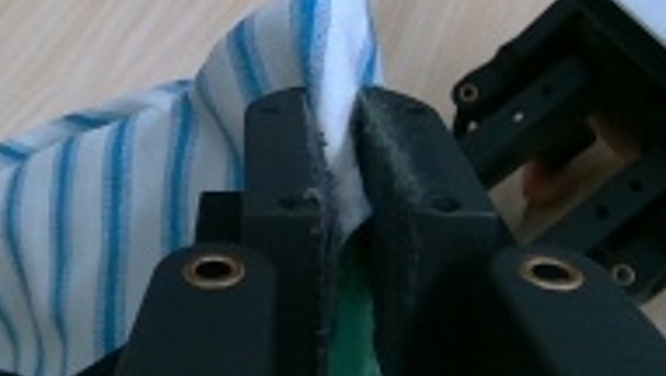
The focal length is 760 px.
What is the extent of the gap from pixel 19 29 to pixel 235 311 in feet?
0.796

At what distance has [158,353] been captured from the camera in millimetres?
62

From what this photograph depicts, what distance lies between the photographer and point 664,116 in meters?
0.188

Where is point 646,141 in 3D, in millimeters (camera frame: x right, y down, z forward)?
(80, -13, 200)

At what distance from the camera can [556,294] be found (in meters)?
0.071

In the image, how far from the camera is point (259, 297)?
6.9 cm

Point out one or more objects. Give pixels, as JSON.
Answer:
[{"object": "striped cloth", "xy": [102, 210]}]

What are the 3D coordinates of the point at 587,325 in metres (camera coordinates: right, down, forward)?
(0.021, 0.011, 0.067)

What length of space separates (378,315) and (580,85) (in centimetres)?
12.8

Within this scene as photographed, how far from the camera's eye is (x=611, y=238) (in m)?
0.191

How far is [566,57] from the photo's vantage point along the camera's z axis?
207mm

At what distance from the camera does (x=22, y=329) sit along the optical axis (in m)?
0.183

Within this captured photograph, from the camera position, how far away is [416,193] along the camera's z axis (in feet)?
0.275

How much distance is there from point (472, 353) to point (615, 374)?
0.023m

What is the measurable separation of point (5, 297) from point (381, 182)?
125 millimetres
